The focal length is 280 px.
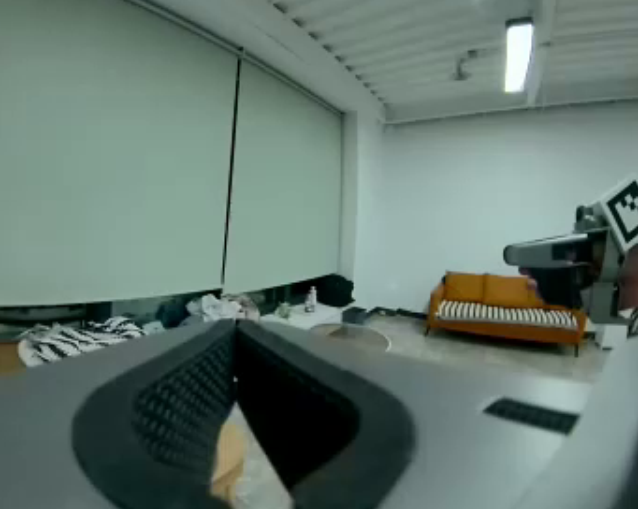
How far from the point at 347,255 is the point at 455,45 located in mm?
2584

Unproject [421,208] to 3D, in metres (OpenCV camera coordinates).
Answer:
(1.513, -0.621, 4.161)

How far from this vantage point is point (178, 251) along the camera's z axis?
5.426 ft

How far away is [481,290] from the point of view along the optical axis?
362.2 cm

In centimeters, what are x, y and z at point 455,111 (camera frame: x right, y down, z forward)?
(206.3, -191.4, 370.6)

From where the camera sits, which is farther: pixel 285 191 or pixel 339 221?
pixel 339 221

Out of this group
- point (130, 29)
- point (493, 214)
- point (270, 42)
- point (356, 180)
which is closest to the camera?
point (130, 29)

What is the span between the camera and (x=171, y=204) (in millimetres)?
1546

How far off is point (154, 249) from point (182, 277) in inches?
11.56

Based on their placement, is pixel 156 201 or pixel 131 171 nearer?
pixel 131 171

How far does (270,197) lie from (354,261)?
5.068 feet

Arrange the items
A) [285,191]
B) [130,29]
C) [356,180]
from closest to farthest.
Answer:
[130,29] < [285,191] < [356,180]

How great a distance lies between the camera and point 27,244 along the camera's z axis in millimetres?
879

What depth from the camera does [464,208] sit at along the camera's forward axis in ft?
12.94

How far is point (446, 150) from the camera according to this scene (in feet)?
13.00

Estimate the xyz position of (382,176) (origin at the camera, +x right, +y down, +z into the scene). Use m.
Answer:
(0.970, -1.111, 4.153)

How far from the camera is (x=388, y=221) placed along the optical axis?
433.9 cm

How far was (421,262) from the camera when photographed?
13.800 ft

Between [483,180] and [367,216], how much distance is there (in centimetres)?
176.4

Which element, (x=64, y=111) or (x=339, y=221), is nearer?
(x=64, y=111)

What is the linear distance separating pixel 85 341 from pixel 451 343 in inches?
138.54

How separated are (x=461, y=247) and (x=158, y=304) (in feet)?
12.52

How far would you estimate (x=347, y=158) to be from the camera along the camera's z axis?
11.206 feet
